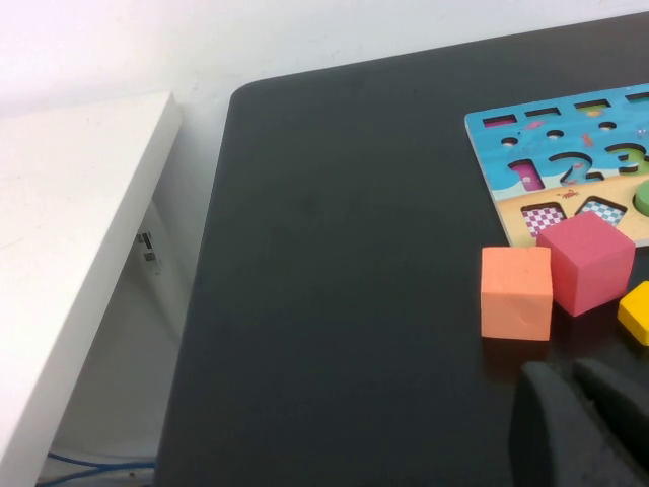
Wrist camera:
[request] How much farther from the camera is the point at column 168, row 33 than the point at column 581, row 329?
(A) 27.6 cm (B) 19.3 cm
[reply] A
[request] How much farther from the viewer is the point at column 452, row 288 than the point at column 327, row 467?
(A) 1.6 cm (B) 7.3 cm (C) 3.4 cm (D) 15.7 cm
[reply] B
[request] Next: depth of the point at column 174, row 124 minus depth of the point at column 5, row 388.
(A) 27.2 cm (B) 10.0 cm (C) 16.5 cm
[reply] A
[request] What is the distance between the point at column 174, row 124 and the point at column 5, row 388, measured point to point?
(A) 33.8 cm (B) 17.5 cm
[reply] A
